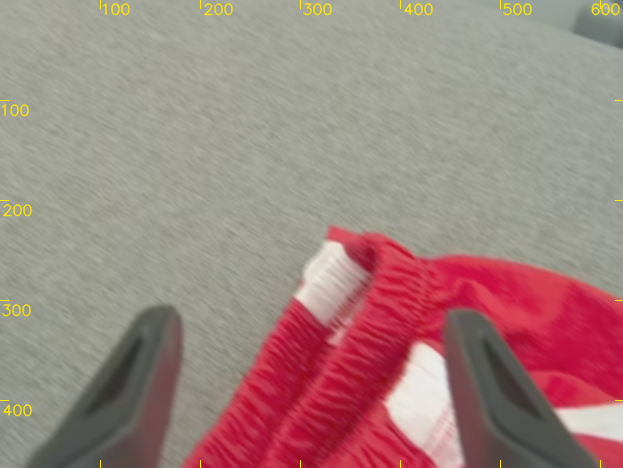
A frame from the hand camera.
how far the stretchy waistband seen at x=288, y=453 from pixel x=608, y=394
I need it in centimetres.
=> 8.4 cm.
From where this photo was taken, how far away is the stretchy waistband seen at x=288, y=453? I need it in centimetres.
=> 16.0 cm.
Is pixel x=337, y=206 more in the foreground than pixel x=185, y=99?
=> Yes.
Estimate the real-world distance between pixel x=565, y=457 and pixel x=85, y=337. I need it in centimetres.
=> 17.3 cm.
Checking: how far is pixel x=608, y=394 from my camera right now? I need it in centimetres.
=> 17.3 cm.
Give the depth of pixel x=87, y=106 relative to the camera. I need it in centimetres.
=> 28.8 cm.
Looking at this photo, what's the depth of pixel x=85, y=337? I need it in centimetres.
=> 21.5 cm.
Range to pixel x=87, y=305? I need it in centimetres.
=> 22.3 cm.
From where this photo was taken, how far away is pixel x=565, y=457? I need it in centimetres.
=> 7.6 cm.
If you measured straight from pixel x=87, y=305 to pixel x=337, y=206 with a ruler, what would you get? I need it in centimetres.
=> 9.7 cm.
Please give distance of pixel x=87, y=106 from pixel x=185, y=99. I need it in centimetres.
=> 4.3 cm.
